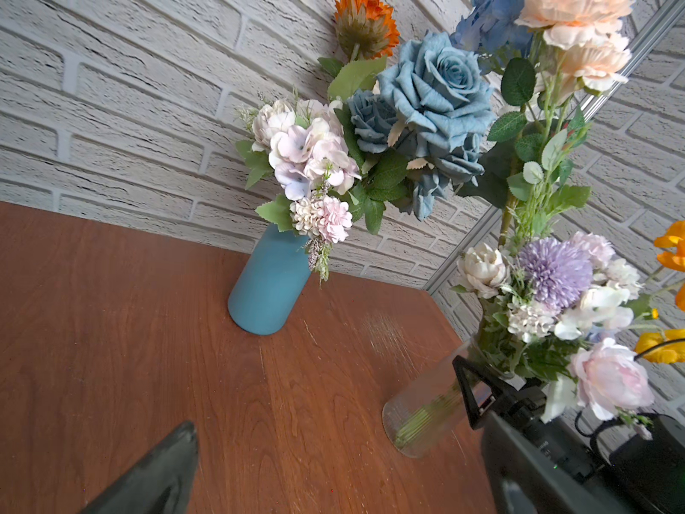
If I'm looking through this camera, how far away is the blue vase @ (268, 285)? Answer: 16.1 inches
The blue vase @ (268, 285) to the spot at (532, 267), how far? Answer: 12.5 inches
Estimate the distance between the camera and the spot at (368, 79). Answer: 15.1 inches
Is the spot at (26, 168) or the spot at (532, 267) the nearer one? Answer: the spot at (532, 267)
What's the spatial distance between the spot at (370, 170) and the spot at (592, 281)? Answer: 9.1 inches
